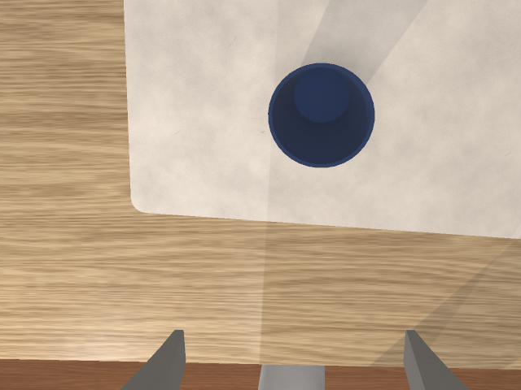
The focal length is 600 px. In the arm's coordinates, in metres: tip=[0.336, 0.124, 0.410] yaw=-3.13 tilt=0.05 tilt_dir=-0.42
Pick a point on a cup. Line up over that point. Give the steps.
Cup: pixel (321, 115)
Spot straight below the gripper: (314, 98)
Gap right in the picture ≈ 0.006 m
Gap up in the picture ≈ -0.016 m
Picture right, in the arm's axes = (cos(yaw), sin(yaw)) = (cos(-3.13), sin(-3.13)) = (-1.000, -0.012)
Picture up, in the arm's axes = (-sin(yaw), cos(yaw)) = (0.012, -1.000)
Move = gap right × picture right + gap up × picture up = 0.006 × (-1.000, -0.012) + (-0.016) × (0.012, -1.000) = (-0.006, 0.016) m
New position = tip + move = (0.336, 0.124) + (-0.006, 0.016) = (0.330, 0.140) m
Length of the move = √((-0.006)² + 0.016²) = 0.017 m
Already lined up (within 0.02 m)? 0.017 < 0.02, so yes
